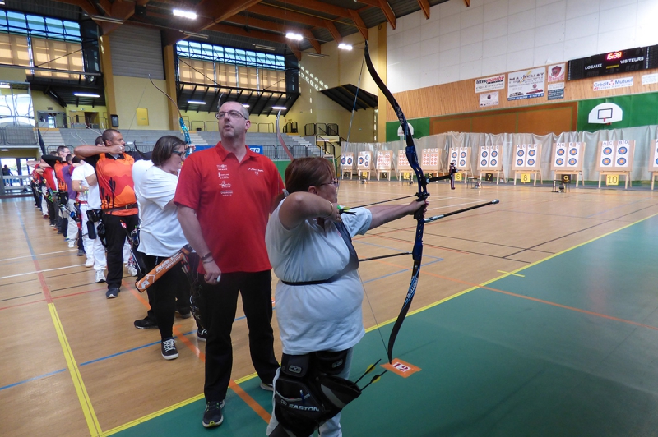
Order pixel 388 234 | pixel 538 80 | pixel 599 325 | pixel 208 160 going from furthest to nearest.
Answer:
pixel 538 80 → pixel 388 234 → pixel 599 325 → pixel 208 160

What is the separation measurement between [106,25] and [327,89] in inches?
464

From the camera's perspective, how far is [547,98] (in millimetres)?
14031

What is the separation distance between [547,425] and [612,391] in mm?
474

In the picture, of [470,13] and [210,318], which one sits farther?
[470,13]

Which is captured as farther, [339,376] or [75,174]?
[75,174]

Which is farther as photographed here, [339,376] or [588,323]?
[588,323]

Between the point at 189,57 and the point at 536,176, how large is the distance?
775 inches

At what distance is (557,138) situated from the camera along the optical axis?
13.4 m

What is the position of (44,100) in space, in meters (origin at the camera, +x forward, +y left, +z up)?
(21.81, 16.07, 6.68)

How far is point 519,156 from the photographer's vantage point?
14.2 m

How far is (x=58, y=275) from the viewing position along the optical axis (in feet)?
13.8

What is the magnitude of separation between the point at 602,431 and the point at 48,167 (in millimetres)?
8374

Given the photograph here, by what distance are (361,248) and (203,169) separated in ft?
11.7

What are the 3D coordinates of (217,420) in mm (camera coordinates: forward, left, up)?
(1644, 475, -864)

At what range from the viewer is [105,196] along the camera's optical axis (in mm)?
3084

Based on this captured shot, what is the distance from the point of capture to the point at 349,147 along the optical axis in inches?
819

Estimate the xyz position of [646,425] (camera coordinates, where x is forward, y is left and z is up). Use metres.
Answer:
(1.57, -1.29, -0.85)

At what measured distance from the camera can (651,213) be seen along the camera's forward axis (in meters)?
6.88

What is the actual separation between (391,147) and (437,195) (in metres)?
8.50

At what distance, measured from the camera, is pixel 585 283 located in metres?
3.29

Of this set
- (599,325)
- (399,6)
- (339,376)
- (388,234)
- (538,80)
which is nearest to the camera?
(339,376)

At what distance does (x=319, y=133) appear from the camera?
82.4 ft
